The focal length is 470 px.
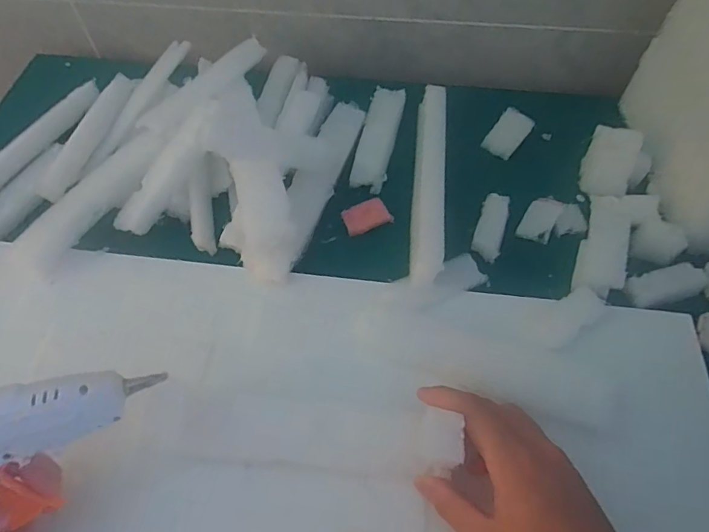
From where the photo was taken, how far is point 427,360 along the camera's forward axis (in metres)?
0.352

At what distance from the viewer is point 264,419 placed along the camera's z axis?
1.109 ft

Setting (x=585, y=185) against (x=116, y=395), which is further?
(x=585, y=185)

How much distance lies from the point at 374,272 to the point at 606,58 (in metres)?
0.368

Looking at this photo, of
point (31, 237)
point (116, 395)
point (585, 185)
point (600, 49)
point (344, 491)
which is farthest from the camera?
point (600, 49)

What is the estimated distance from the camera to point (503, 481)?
262 millimetres

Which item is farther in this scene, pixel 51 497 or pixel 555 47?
pixel 555 47

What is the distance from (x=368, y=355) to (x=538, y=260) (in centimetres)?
17.8

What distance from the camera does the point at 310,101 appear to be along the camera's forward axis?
1.525 ft

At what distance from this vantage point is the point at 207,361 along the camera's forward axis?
361mm

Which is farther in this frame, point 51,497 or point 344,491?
point 344,491

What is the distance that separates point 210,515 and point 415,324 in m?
0.194

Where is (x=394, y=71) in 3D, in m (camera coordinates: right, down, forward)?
(0.049, -0.240, 0.582)

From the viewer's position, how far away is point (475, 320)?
0.373 m

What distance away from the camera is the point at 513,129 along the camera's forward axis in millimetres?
483

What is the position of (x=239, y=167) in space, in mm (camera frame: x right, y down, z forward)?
(-99, -85, 405)

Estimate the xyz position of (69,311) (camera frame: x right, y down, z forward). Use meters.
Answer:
(-0.230, 0.036, 0.380)

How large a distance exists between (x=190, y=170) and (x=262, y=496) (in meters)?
0.272

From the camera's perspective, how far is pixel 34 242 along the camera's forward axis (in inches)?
15.73

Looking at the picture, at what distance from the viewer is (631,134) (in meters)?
0.419

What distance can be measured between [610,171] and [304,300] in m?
0.304

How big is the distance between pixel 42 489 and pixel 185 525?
0.088 m

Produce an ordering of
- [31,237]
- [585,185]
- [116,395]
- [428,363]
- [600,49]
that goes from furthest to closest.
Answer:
1. [600,49]
2. [585,185]
3. [31,237]
4. [428,363]
5. [116,395]
